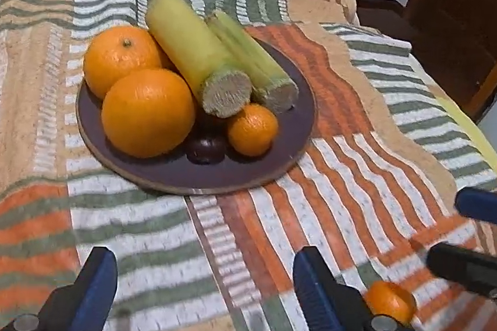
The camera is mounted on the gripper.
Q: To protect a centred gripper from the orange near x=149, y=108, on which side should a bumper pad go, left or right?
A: left
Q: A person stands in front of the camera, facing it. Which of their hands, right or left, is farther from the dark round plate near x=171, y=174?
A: left
